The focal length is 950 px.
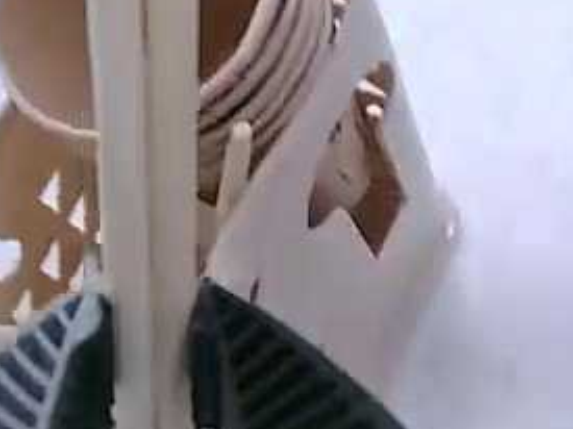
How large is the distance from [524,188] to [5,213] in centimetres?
18.5

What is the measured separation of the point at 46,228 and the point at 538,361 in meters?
0.166

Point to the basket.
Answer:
[353, 215]

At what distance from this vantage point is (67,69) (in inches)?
8.51

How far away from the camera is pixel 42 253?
253mm

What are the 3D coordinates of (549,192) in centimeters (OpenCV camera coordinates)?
(8.9, -0.8, 34.0)

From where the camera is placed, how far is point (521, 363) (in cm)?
32.5

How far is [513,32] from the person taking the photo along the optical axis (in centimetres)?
36.2

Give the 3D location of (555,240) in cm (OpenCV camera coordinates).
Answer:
(8.9, 0.8, 33.4)

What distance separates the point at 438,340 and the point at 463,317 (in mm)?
11

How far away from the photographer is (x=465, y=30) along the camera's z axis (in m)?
0.367

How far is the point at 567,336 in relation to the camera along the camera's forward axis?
324 millimetres

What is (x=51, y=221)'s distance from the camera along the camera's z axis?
25.3 cm

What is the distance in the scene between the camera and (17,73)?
8.11 inches
